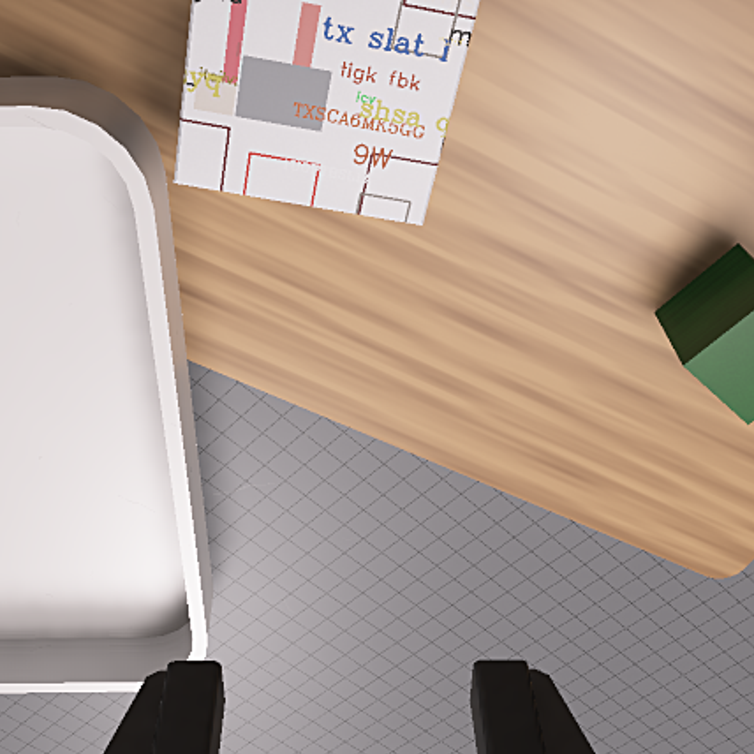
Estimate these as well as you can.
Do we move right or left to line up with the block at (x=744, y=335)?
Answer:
right
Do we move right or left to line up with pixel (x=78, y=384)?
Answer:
left
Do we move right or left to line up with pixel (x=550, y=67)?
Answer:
right
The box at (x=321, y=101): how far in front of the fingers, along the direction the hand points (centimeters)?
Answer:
20.1 cm
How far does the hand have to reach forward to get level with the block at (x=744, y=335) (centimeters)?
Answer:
20.3 cm
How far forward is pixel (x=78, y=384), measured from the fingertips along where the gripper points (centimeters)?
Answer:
23.4 cm
